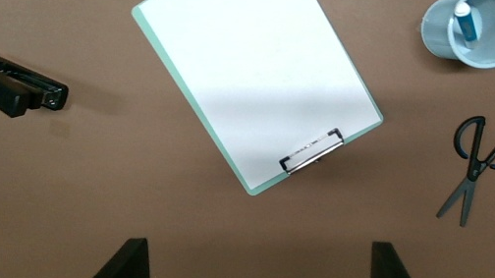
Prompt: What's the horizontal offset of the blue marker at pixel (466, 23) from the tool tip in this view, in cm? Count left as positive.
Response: -21.0

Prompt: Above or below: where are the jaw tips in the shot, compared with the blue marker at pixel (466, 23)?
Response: below

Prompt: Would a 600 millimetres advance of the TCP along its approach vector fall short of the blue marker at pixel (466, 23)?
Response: nope

